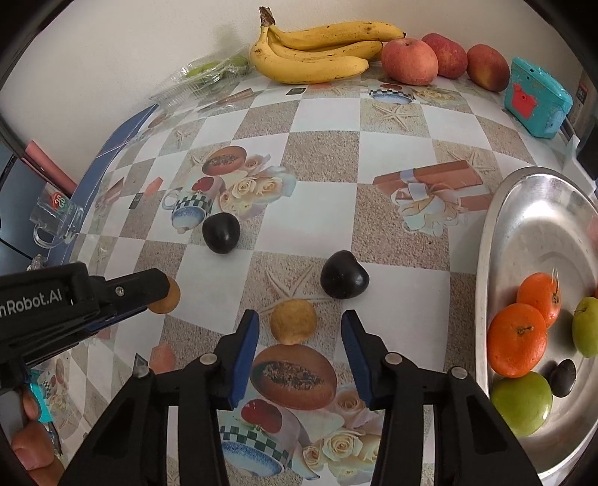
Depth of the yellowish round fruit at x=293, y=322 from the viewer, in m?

About 0.115 meters from the camera.

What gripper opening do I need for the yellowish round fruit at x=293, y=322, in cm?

Somewhere near 2.7 centimeters.

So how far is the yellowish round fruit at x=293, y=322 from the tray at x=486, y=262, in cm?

Somewhere around 10.6 centimeters.

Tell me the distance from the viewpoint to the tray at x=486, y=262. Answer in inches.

3.4 inches, roughly.

